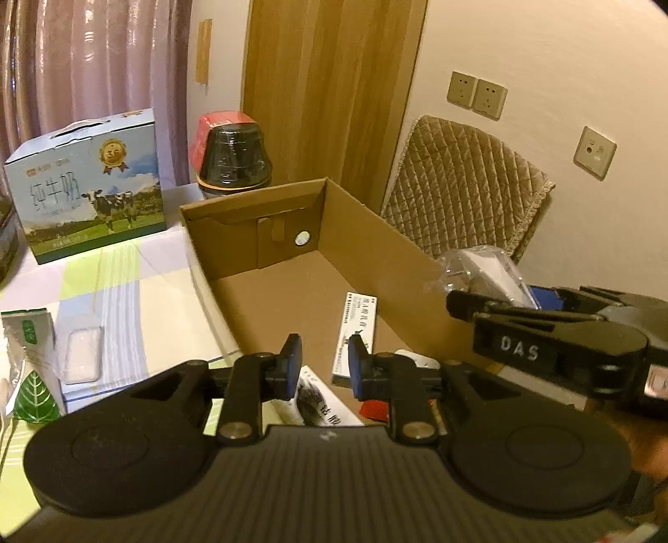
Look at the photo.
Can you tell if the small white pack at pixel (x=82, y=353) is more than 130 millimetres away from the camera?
yes
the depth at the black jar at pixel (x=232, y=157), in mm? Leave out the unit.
446
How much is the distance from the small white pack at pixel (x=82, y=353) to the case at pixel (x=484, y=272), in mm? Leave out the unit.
438
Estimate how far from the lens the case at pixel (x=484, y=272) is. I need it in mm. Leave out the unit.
181
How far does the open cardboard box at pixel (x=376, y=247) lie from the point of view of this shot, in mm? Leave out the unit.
385
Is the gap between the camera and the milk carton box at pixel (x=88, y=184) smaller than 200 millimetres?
no
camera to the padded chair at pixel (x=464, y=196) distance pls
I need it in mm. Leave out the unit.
699
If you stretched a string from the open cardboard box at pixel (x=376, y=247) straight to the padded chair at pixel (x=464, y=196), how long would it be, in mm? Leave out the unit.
440
